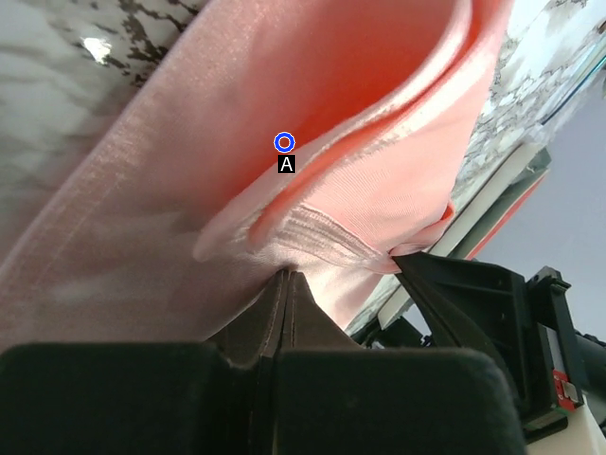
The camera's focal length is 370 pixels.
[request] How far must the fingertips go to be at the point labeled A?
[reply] Roughly 73 millimetres.
